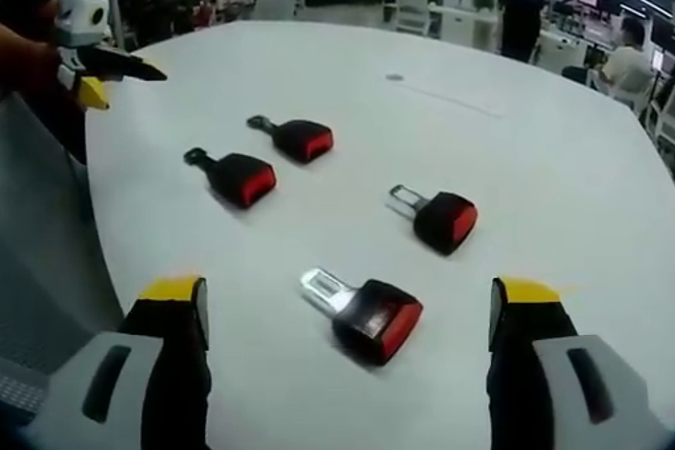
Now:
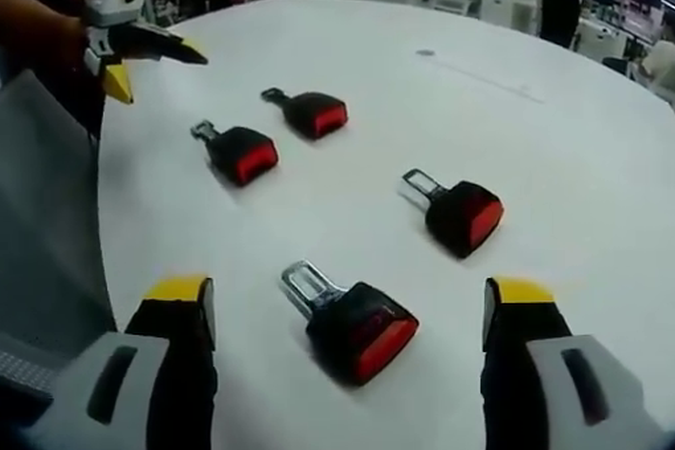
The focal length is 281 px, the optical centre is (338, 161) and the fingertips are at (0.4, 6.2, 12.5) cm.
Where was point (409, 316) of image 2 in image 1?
[415, 302]
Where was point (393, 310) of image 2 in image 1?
[403, 298]
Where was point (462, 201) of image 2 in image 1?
[443, 210]
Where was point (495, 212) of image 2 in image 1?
[471, 216]
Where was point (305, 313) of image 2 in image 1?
[323, 309]
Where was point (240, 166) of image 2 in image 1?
[244, 190]
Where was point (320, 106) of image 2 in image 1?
[309, 133]
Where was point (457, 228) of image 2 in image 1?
[441, 232]
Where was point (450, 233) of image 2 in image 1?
[435, 236]
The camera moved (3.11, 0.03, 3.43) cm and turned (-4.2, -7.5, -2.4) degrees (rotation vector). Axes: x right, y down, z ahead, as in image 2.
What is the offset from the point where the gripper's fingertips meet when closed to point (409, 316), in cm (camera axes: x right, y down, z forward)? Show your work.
Same point in image 1: (415, 302)
Lens distortion: significant, but it mostly cancels in the depth
Corrected for the turn = (415, 302) rotated by (4.2, 7.5, 2.4) degrees = (447, 286)
Disparity in x = 447 - 409 = 38 px
Pixels from centre = 447 - 338 = 109 px
Depth = (focal length * move right - pixels from centre * move ahead) / disparity = (281 * 3.11 - 109 * 3.43) / 38 = (873.91 - 373.87) / 38 = 500.04 / 38 = 13.2 cm
Right of the camera: about 3.9 cm
Down from the camera: about 8.4 cm
From the fingertips = (right, down, depth) - fingertips = (3.9, 8.4, 13.2) - (0.4, 6.2, 12.5) = (3.5, 2.2, 0.7) cm
Would the fingertips close on that exact spot? no
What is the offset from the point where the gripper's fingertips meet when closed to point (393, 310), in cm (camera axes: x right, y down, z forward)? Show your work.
Same point in image 1: (403, 298)
Lens distortion: significant, but it mostly cancels in the depth
Corrected for the turn = (403, 298) rotated by (4.2, 7.5, 2.4) degrees = (435, 281)
Disparity in x = 435 - 393 = 42 px
Pixels from centre = 435 - 338 = 97 px
Depth = (focal length * move right - pixels from centre * move ahead) / disparity = (281 * 3.11 - 97 * 3.43) / 42 = (873.91 - 332.71) / 42 = 541.2 / 42 = 12.9 cm
Right of the camera: about 2.9 cm
Down from the camera: about 7.7 cm
From the fingertips = (right, down, depth) - fingertips = (2.9, 7.7, 12.9) - (0.4, 6.2, 12.5) = (2.5, 1.5, 0.4) cm
Would the fingertips close on that exact spot? maybe
